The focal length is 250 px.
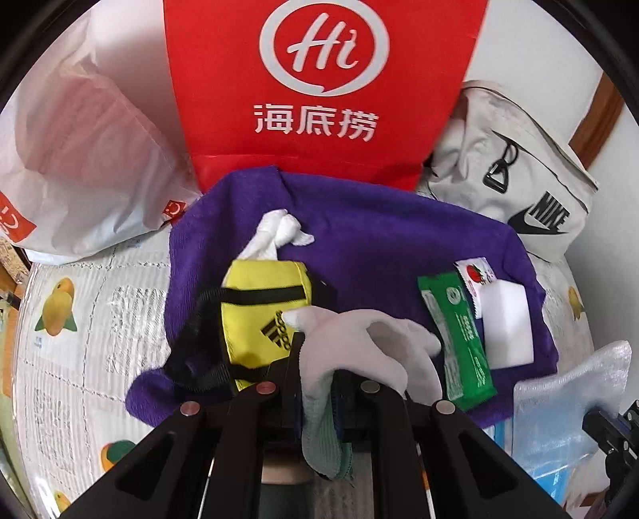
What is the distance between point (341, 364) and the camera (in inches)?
3.18

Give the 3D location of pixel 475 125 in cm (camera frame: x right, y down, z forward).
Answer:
(17.4, -16.5, 18.7)

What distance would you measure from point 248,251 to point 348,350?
124 mm

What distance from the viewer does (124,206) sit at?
156 millimetres

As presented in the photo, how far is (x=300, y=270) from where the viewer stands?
17.3cm

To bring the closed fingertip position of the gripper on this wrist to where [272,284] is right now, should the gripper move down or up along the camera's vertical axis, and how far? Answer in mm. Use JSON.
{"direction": "up", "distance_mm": 30}

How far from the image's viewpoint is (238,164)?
0.198m

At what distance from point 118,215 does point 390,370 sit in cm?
22.5

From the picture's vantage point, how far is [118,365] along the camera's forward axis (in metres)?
0.141

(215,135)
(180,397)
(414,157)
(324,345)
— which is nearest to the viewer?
(324,345)

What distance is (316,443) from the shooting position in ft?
0.257

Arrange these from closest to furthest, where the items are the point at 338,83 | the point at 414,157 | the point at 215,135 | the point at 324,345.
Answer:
1. the point at 324,345
2. the point at 338,83
3. the point at 215,135
4. the point at 414,157

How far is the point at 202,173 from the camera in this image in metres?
0.205

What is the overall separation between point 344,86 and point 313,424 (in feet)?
0.648

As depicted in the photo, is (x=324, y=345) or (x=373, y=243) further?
(x=373, y=243)

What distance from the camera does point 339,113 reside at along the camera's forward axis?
156 millimetres

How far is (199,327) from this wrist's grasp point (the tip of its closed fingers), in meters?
0.068

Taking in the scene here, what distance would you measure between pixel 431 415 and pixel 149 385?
0.440 feet

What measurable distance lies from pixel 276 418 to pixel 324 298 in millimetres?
114

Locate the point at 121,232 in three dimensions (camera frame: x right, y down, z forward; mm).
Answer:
(-171, -40, 165)

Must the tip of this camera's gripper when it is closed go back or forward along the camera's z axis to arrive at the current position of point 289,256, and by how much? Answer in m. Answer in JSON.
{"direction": "forward", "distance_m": 0.070}

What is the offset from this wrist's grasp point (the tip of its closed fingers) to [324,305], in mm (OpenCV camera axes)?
(7, -14, 43)

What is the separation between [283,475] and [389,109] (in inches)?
9.43

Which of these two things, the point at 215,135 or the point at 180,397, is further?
the point at 215,135

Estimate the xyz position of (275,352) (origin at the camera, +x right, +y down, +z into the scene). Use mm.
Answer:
(-24, 46, 144)

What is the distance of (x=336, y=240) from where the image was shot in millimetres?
217

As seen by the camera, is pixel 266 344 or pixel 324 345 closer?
pixel 324 345
